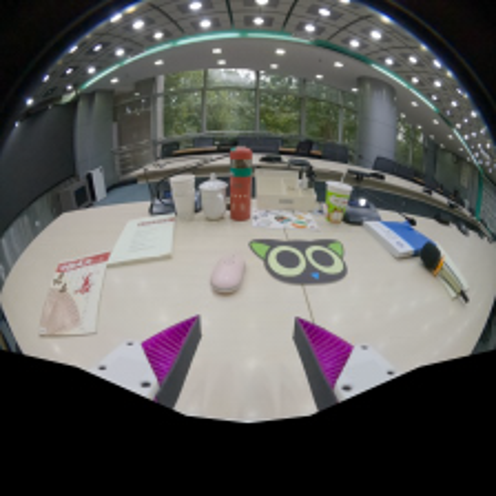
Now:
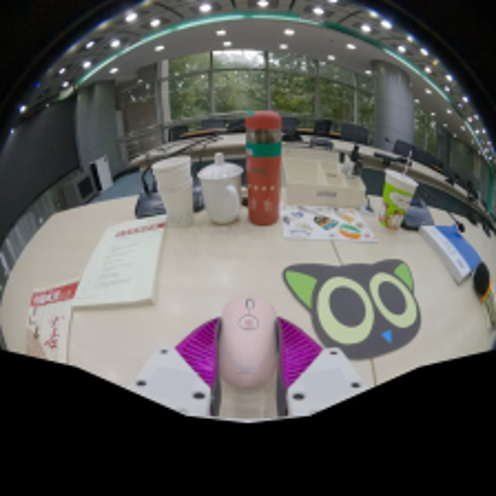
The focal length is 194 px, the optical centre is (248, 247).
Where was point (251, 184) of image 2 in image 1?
[232, 194]
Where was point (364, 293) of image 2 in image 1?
[300, 254]
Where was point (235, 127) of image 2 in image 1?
[224, 147]
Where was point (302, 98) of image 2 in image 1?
[290, 116]
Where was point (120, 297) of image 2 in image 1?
[149, 255]
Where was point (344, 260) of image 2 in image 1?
[290, 238]
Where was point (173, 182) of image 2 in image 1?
[183, 190]
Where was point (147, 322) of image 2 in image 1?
[167, 266]
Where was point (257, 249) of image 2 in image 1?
[235, 232]
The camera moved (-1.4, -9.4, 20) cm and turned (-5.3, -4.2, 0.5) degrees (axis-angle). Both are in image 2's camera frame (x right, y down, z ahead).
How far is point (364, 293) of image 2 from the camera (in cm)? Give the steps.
In image 1: (300, 254)
Lens distortion: too large to triangulate
Estimated depth: about 24.4 cm
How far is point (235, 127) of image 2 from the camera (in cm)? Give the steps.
In image 1: (224, 147)
Lens distortion: too large to triangulate
Estimated depth: about 219.8 cm
